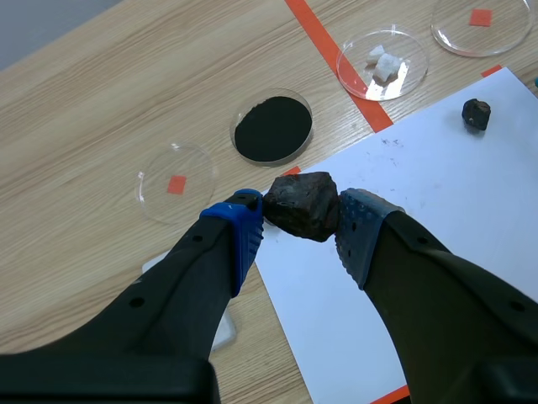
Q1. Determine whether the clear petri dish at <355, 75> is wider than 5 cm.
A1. Yes.

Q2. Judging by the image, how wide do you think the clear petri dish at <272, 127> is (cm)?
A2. 9.3 cm.

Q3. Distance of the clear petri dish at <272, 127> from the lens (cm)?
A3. 34.9 cm.

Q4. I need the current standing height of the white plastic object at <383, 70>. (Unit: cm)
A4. 1.5 cm.

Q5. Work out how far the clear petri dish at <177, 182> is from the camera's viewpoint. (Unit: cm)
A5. 35.9 cm.

